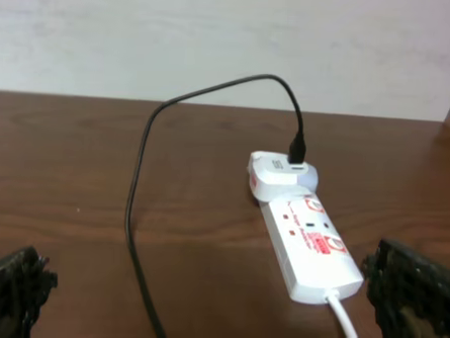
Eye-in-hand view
Q: Before grasping the socket @ (309, 242), should you move the gripper right? Return a boolean.
A: true
Q: What's the distance from my viewpoint to the socket @ (309, 242)? (Unit: millimetres)
A: 304 millimeters
